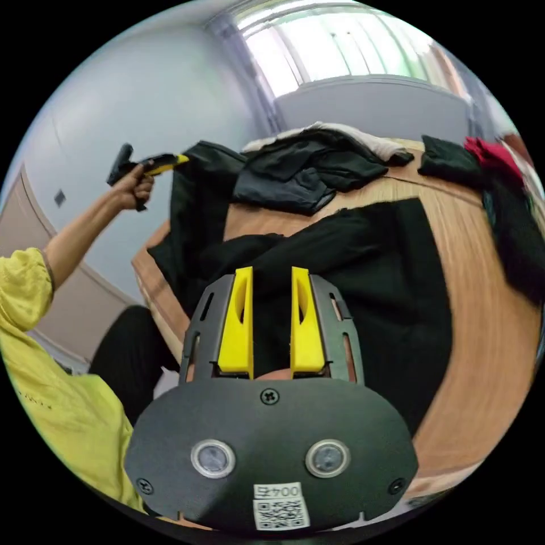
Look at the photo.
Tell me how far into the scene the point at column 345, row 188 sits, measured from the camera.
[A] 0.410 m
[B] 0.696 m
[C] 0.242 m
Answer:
A
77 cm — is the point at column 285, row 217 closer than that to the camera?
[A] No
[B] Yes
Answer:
B
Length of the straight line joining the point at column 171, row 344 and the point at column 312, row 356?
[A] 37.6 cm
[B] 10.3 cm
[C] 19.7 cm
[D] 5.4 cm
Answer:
A
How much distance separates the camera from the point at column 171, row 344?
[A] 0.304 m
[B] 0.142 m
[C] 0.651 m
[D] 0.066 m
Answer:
A
